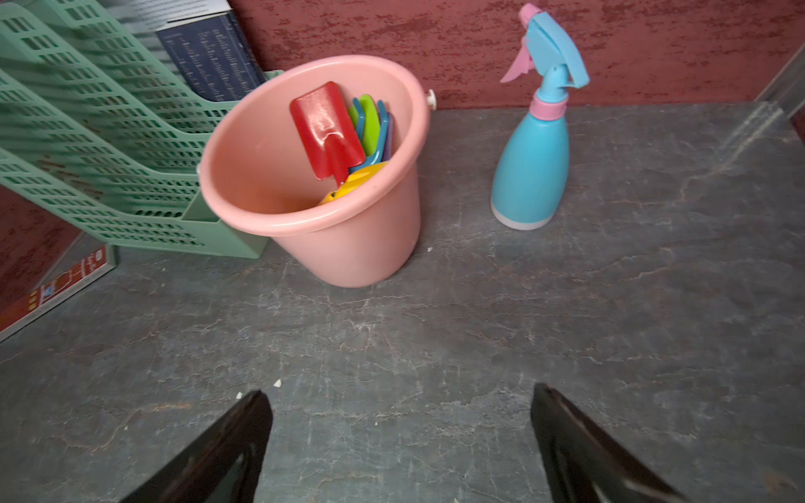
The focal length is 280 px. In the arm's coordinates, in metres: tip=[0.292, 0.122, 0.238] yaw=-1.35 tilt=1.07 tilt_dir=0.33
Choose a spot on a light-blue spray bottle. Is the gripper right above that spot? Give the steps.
Light-blue spray bottle: pixel (535, 159)
Spot straight below the gripper: (442, 436)
Offset right in the image ≈ 0.121 m
Offset up in the image ≈ 0.224 m
Image right, in the arm's axes = (cos(yaw), sin(yaw)) = (cos(-1.35), sin(-1.35)) = (0.219, -0.976)
Image up, in the arm's axes = (-sin(yaw), cos(yaw)) = (0.976, 0.219)
Move = offset right * image right + offset up * image up = 0.121 * (0.219, -0.976) + 0.224 * (0.976, 0.219) = (0.245, -0.069) m
New position = tip + move = (0.292, 0.122) + (0.245, -0.069) = (0.537, 0.053) m
Distance to move = sqrt(0.245^2 + (-0.069)^2) = 0.255 m
Lined up (within 0.02 m)? 0.255 >= 0.02, so no
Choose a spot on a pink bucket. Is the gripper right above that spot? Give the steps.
Pink bucket: pixel (350, 238)
Spot straight below the gripper: (442, 436)
Offset right in the image ≈ -0.064 m
Offset up in the image ≈ 0.139 m
Image right, in the arm's axes = (cos(yaw), sin(yaw)) = (cos(-1.35), sin(-1.35)) = (0.219, -0.976)
Image up, in the arm's axes = (-sin(yaw), cos(yaw)) = (0.976, 0.219)
Move = offset right * image right + offset up * image up = -0.064 * (0.219, -0.976) + 0.139 * (0.976, 0.219) = (0.122, 0.093) m
New position = tip + move = (0.292, 0.122) + (0.122, 0.093) = (0.414, 0.215) m
Distance to move = sqrt(0.122^2 + 0.093^2) = 0.153 m
Lined up (within 0.02 m)? 0.153 >= 0.02, so no
